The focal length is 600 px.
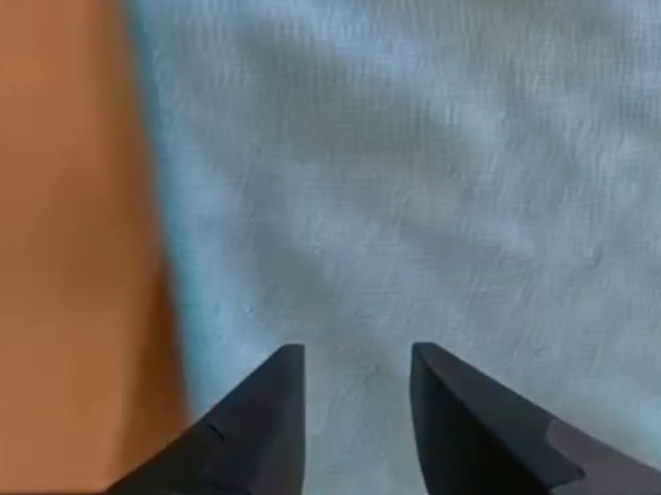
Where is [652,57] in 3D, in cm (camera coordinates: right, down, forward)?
(8.0, -4.7, 15.3)

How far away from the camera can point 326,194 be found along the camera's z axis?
13.5cm

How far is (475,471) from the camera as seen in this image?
0.249 ft

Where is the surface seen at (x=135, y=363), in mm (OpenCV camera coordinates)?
(-42, 25, 127)

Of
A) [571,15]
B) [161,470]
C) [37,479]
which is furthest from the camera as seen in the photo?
[571,15]

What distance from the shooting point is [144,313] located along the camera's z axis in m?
0.13

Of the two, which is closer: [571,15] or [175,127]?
[175,127]

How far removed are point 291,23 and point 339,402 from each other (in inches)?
3.38

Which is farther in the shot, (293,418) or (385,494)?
(385,494)

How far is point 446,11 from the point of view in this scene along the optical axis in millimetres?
139

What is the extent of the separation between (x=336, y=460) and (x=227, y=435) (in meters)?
0.08

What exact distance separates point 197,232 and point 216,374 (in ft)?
0.10

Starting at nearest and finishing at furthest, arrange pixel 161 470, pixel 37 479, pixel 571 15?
pixel 161 470
pixel 37 479
pixel 571 15

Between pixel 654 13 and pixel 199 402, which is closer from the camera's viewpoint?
pixel 199 402

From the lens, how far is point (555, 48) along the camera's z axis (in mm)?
146

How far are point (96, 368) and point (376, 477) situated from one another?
7.0 centimetres

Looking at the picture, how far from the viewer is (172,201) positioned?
0.417 feet

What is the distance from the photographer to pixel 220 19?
0.417ft

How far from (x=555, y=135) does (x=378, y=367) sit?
0.07 meters

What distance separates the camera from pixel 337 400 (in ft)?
0.46

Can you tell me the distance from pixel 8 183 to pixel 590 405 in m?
0.15

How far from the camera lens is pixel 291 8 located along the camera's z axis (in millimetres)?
131

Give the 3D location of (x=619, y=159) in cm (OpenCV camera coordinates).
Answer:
(7.2, -2.2, 15.3)
